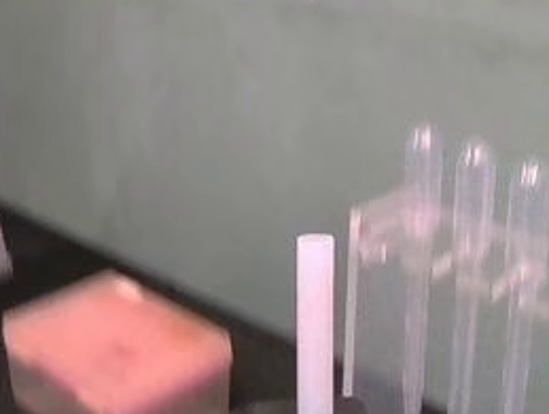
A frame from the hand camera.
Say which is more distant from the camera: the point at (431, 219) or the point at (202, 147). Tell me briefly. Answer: The point at (202, 147) is farther.
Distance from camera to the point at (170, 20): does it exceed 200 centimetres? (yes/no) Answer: no
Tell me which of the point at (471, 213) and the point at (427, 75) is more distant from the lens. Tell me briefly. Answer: The point at (427, 75) is deeper.
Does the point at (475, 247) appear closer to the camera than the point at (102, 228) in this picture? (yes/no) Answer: yes
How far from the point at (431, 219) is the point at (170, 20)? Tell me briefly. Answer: That's roughly 72.5 centimetres.
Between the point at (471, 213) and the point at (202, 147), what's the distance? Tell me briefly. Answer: They're about 73.4 centimetres apart.
